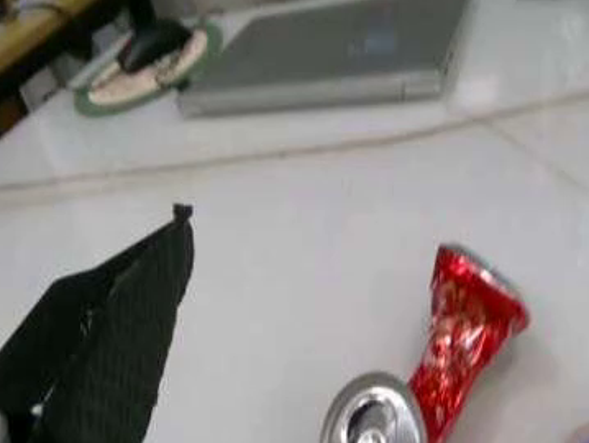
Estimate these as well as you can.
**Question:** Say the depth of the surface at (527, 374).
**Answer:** About 9.8 inches from the camera.

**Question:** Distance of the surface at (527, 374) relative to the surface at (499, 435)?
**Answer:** It's about 1.2 inches.

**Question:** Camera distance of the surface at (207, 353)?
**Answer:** I'd say 13.2 inches.

